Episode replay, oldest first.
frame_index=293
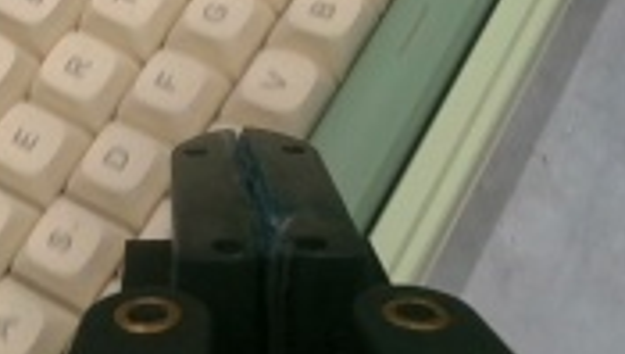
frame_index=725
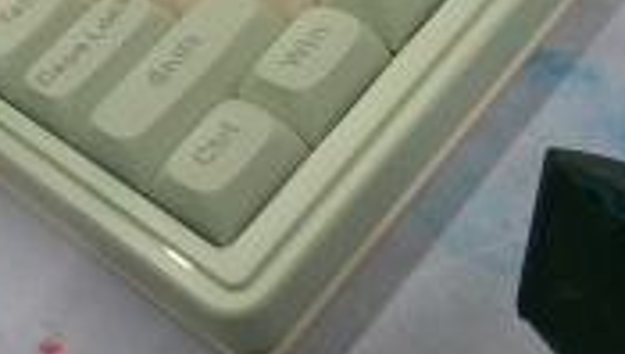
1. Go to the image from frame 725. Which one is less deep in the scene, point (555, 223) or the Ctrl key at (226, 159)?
Going with point (555, 223).
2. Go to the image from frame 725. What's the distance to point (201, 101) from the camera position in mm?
The depth is 136 mm.
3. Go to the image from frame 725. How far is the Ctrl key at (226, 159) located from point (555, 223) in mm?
Around 51 mm, point to point.
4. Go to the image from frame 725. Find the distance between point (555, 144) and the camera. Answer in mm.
It's roughly 151 mm from the lens.
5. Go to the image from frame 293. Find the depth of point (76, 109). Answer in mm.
It's 151 mm away.
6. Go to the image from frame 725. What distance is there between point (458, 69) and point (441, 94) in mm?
Approximately 6 mm.
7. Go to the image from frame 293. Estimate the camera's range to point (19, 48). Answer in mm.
The depth is 155 mm.
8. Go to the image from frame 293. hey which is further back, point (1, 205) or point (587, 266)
Point (587, 266).
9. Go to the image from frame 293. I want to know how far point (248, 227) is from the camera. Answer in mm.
That's 93 mm.
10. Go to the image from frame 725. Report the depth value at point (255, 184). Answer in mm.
About 127 mm from the camera.
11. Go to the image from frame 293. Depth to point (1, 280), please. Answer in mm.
It's about 137 mm away.
